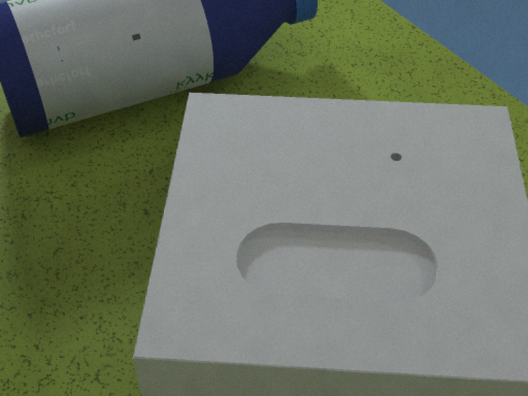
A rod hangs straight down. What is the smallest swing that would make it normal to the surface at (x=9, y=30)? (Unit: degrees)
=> 20
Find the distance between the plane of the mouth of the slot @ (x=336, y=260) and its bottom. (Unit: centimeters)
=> 0.4
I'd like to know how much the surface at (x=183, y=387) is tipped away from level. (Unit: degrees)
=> 90
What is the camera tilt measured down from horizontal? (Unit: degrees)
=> 48
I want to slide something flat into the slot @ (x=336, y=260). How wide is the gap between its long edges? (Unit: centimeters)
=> 3.6
